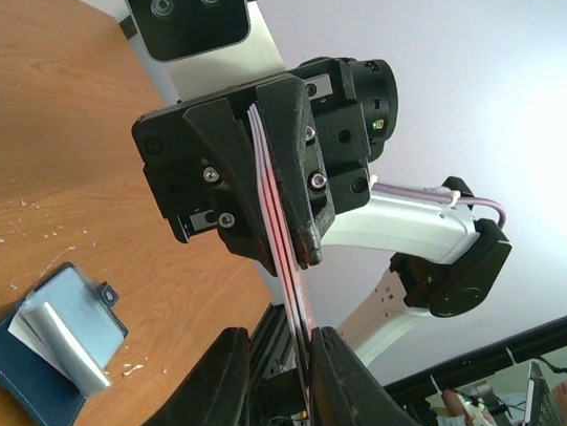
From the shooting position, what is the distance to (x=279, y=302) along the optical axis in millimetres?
930

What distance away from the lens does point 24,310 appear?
13.26 inches

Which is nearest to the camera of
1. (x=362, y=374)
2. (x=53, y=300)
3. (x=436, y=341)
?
(x=362, y=374)

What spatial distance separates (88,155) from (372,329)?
438mm

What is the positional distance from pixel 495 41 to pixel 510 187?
280 mm

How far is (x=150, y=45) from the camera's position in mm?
152

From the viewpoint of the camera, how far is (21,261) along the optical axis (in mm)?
383

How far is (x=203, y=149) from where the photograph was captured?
14.5 centimetres

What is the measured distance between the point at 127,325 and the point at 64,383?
0.409ft

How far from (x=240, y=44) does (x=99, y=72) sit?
626 millimetres

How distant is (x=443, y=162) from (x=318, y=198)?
0.739m

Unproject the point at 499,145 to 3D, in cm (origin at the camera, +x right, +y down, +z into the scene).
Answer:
(41.9, -13.2, 80.1)

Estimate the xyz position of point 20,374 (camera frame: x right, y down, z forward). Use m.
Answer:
(-0.204, 0.124, 0.311)

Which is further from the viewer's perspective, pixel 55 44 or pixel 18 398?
pixel 55 44

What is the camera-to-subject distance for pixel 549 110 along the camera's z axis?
76.8 cm

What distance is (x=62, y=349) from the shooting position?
341mm

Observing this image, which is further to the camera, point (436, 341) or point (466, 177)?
point (436, 341)

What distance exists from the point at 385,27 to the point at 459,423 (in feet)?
2.835

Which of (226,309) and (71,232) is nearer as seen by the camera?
(71,232)

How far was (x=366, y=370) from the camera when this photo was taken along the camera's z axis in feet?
0.234

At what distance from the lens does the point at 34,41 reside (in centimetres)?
56.5

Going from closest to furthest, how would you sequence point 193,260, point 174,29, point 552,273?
point 174,29
point 193,260
point 552,273

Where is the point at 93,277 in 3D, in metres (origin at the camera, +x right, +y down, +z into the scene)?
(-0.215, 0.073, 0.458)
